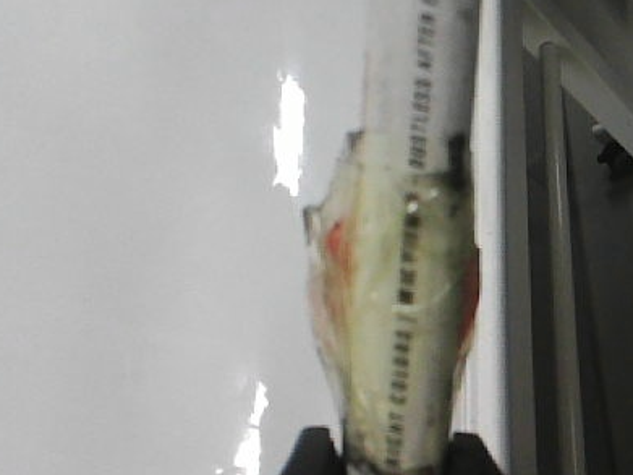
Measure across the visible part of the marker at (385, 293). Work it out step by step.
True span: about 2.4 cm
Opposite edges: (309, 292), (476, 296)
Span in the image = sqrt((476 - 309)^2 + (296 - 292)^2) = 167 px
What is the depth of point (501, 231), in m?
0.241
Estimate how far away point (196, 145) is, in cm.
23.9
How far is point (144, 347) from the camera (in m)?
0.208
